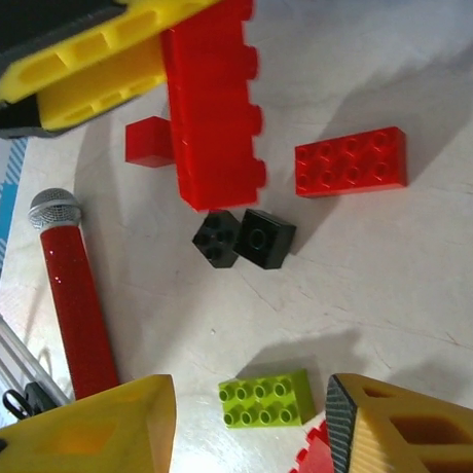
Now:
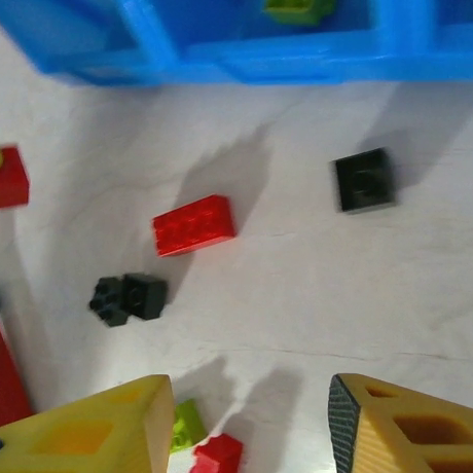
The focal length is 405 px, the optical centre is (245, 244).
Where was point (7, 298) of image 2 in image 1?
[93, 213]
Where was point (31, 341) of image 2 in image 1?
[114, 264]
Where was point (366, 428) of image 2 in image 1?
on the gripper
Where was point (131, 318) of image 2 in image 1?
[240, 261]
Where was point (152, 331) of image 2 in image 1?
[265, 282]
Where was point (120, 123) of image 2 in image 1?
[262, 23]
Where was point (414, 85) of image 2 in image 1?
out of view
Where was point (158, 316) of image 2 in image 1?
[279, 266]
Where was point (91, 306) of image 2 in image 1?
[194, 240]
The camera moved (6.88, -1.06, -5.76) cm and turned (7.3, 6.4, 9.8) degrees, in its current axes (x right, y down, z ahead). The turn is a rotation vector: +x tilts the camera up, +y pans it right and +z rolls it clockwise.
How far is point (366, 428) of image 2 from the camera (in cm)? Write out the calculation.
In image 1: it moves with the camera, so can't triangulate
Depth by eye ≈ 6.8 cm
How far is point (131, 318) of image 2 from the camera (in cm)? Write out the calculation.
In image 1: (240, 261)
Lens distortion: small
Without the rotation = (240, 261) rotated by (-7.3, -6.4, -9.8) degrees = (202, 318)
Shift in x = 202 − 131 = 71 px
Pixels from centre = 202 − 245 = -43 px
Depth = (focal length × move right − pixels from centre × move ahead) / shift = (405 × 6.88 − (-43) × (-5.76)) / 71 = (2786.4 − 247.68) / 71 = 2538.72 / 71 = 35.8 cm
